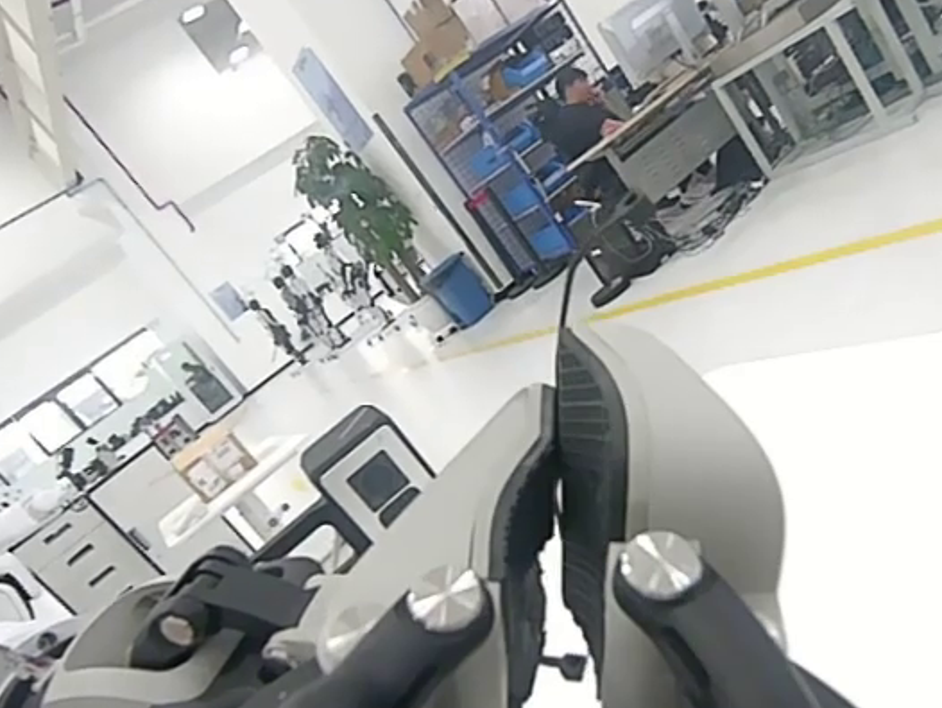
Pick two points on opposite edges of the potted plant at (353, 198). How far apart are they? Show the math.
Actual span ≈ 119.3 cm
Edge pixels: (305, 146), (418, 269)
Span in the image = sqrt((418 - 305)^2 + (269 - 146)^2) = 167 px
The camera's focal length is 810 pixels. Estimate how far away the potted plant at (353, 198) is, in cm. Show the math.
Distance from the camera = focal length * actual span / span in the image = 810 * 119.3 / 167 = 578.6 cm
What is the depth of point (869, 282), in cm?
253.0
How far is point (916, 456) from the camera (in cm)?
53.3
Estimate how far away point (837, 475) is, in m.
0.570
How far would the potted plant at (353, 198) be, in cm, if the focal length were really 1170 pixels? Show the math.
Distance from the camera = focal length * actual span / span in the image = 1170 * 119.3 / 167 = 835.8 cm
